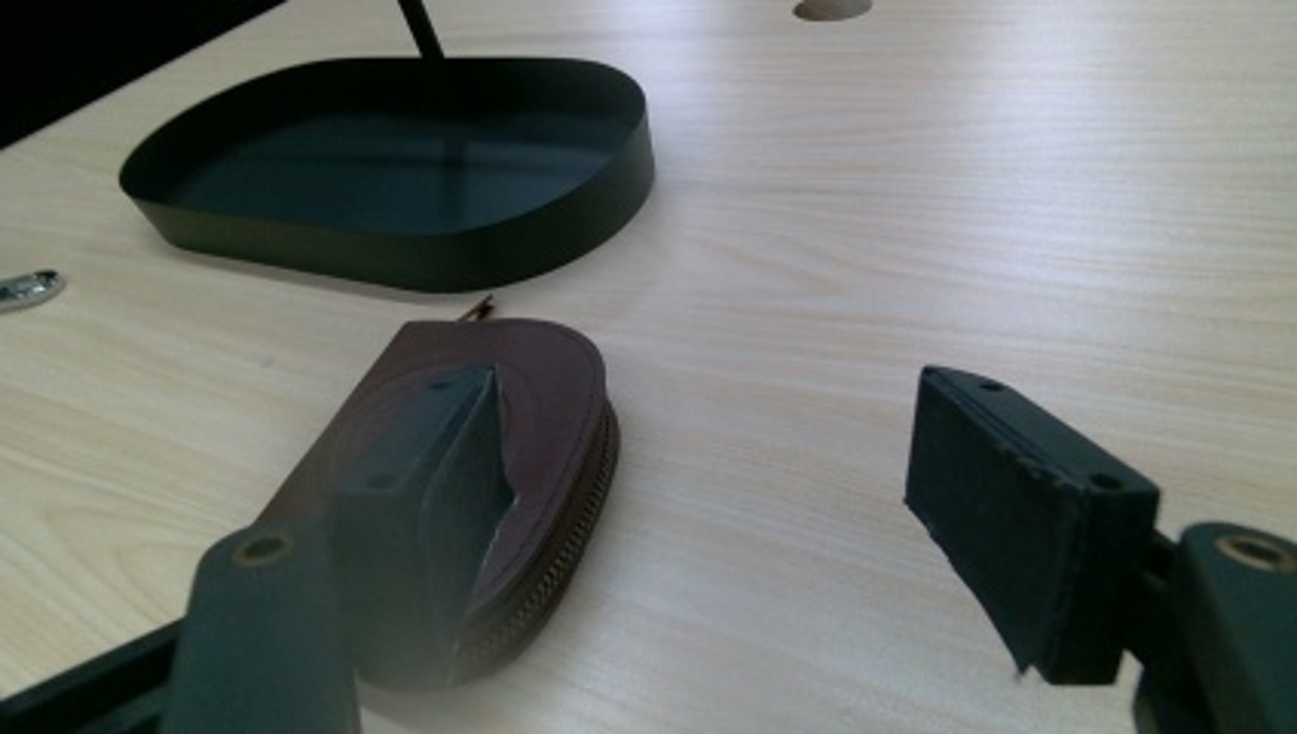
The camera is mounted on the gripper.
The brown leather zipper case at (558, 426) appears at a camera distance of 182 mm.
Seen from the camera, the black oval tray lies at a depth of 342 mm.
